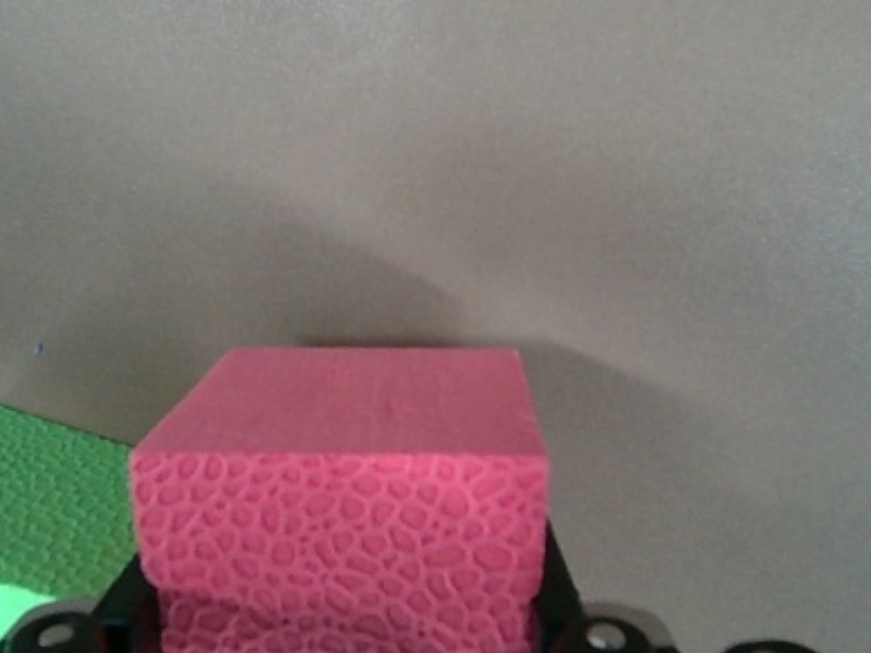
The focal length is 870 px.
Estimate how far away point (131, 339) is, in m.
0.214
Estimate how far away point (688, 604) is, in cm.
21.2
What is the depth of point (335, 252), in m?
0.203
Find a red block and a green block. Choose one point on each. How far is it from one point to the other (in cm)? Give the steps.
Red block: at (340, 503), depth ≈ 12.7 cm
Green block: at (5, 521), depth ≈ 18.2 cm
Gap across the image ≈ 7.7 cm
Depth gap = 18.2 - 12.7 = 5.5 cm
Straight-line distance = sqrt(gap across the image^2 + depth gap^2) = sqrt(7.7^2 + 5.5^2) = 9.5 cm
